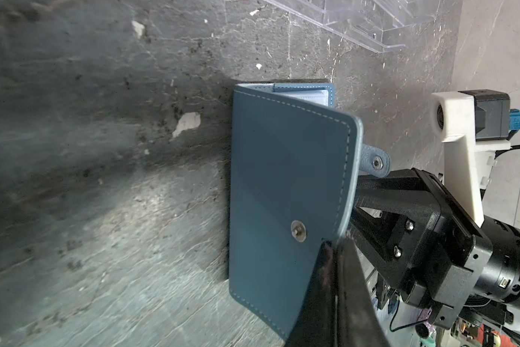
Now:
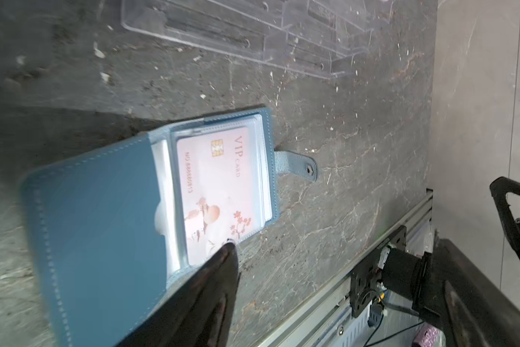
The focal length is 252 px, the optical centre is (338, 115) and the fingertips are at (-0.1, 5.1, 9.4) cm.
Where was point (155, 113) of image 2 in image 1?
[203, 88]
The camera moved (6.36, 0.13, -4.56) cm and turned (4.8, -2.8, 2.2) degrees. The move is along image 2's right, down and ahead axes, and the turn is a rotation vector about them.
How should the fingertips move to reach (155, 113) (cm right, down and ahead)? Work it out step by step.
In image 1: (203, 88)
Lens distortion: small
Without the rotation = (203, 88) rotated by (-4.8, 2.8, -2.2) degrees = (219, 114)
Parallax in x = 219 − 155 = 64 px
Pixels from centre = 219 − 338 = -119 px
Depth = (focal length × move right − pixels from centre × move ahead) ÷ parallax = (252 × 6.36 − (-119) × (-4.56)) ÷ 64 = (1602.72 − 542.64) ÷ 64 = 1060.08 ÷ 64 = 16.6 cm
Right of the camera = (x − centre x) × depth ÷ focal length = (155 − 338) × 16.6 ÷ 252 = -12.1 cm
Down from the camera = (y − centre y) × depth ÷ focal length = (113 − 115) × 16.6 ÷ 252 = -0.1 cm
Offset = (right, down, depth) − fingertips = (-12.1, -0.1, 16.6) − (-0.1, 5.1, 9.4) = (-12.0, -5.2, 7.2) cm
Is that point where the fingertips would close? no
